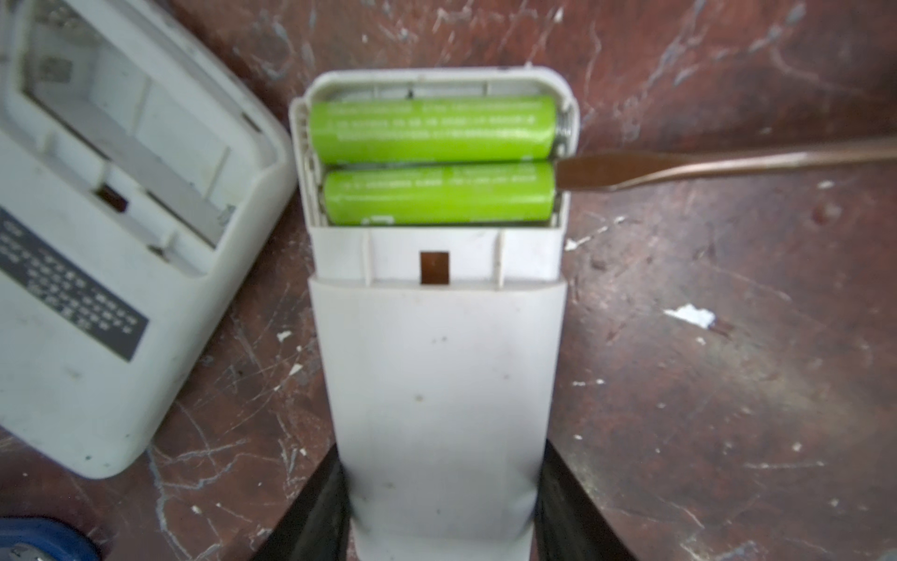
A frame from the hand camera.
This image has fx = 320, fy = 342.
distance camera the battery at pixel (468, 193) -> 5.9 centimeters
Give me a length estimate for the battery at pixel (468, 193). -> 4.5 centimeters
